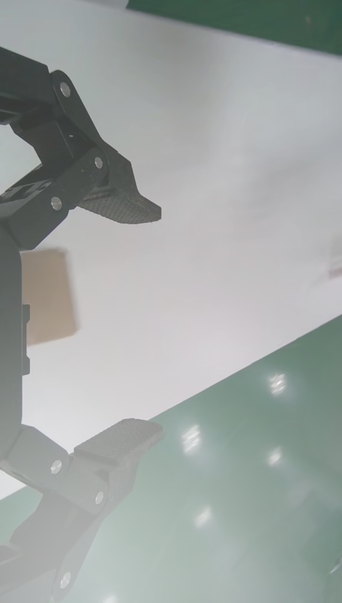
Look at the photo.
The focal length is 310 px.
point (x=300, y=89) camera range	21.4 inches
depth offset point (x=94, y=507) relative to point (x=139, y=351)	-15.0 inches
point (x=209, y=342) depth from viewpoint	21.5 inches
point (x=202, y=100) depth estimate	17.4 inches
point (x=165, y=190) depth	17.2 inches
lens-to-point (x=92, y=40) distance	13.8 inches
